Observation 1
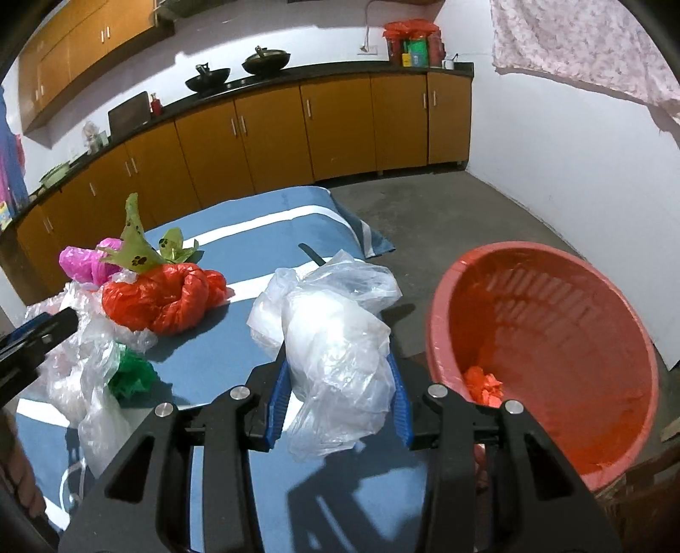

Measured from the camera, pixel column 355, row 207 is 55.4 inches away.
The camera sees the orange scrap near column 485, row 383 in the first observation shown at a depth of 12.9 inches.
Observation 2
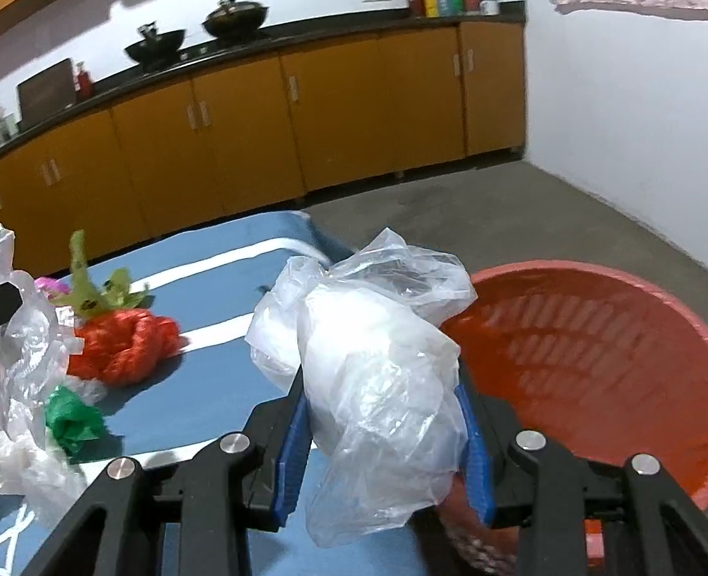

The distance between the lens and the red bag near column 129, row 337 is 11.5 inches.
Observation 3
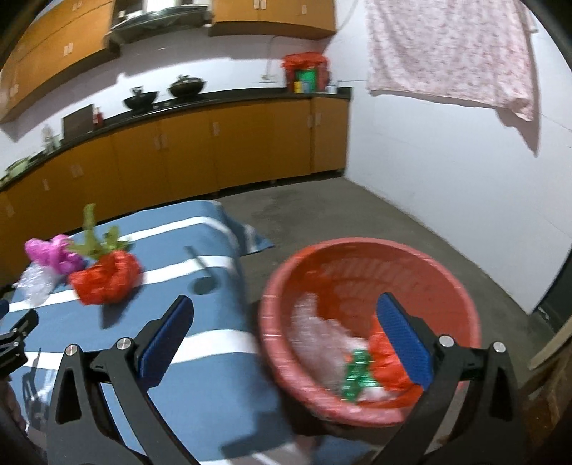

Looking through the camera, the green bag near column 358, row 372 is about 11.7 inches away.
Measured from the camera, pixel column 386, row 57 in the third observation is 41.5 inches away.
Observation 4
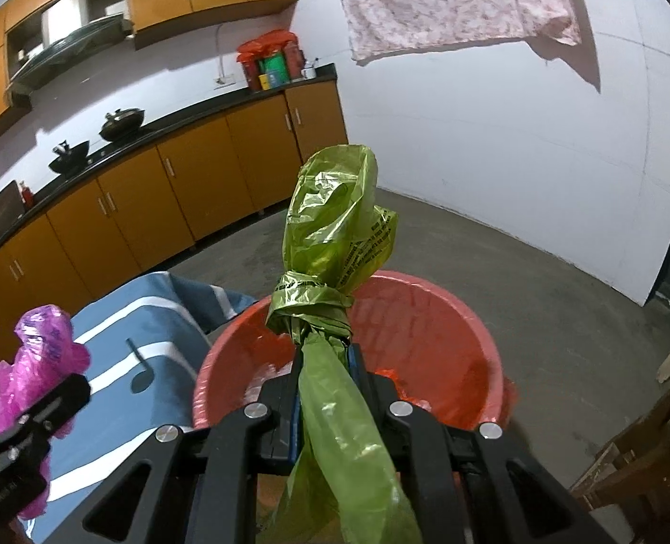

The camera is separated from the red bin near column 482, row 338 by 9.0 inches.
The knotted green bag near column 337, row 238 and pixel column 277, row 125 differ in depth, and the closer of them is the knotted green bag near column 337, row 238.
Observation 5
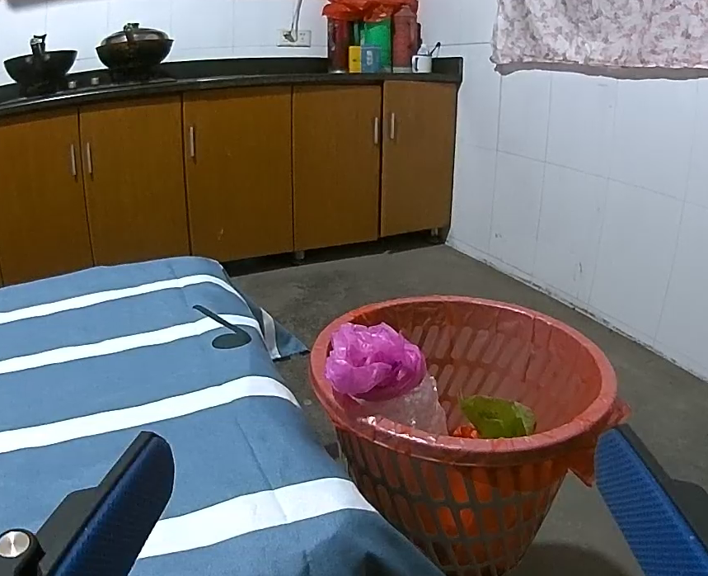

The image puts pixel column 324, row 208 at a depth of 79.6 inches.
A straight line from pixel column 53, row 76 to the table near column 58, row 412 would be 69.6 inches long.
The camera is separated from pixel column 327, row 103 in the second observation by 59.6 inches.
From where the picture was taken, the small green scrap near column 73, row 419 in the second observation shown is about 9.0 inches away.
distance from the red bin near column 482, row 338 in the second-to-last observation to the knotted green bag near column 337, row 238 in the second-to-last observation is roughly 7.2 inches
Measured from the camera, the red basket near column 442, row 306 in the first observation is 8.0 inches away.
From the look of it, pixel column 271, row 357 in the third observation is 7.1 inches from the camera.
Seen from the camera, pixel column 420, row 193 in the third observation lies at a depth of 49.1 inches.
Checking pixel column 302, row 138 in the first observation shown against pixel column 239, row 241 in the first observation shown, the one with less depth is pixel column 239, row 241 in the first observation shown.
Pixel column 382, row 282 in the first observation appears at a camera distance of 5.4 inches.
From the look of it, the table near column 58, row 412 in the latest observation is 13.8 inches from the camera.
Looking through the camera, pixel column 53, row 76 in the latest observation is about 61.8 inches away.
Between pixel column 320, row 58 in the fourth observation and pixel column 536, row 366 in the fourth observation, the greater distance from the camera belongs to pixel column 320, row 58 in the fourth observation.
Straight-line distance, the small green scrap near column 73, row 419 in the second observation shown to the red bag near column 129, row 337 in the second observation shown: 3.5 inches.
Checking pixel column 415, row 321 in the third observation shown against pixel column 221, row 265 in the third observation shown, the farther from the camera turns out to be pixel column 221, row 265 in the third observation shown.
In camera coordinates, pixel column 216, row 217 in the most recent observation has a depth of 72.4 inches.
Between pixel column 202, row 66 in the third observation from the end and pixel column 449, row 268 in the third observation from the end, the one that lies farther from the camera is pixel column 202, row 66 in the third observation from the end.
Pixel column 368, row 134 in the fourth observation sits 65.1 inches from the camera.
